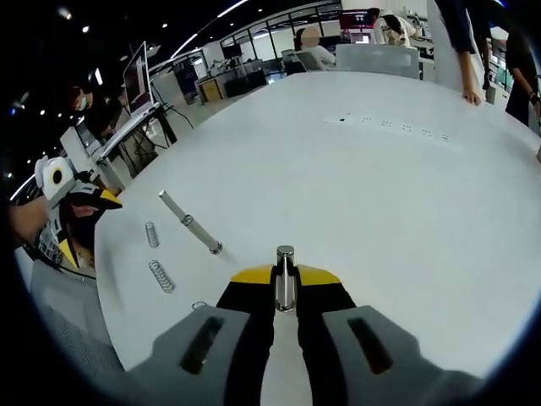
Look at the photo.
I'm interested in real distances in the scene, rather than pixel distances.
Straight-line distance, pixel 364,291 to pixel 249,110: 0.584m.
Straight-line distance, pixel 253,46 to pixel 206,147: 5.474m.
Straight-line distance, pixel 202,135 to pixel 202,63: 5.736m.
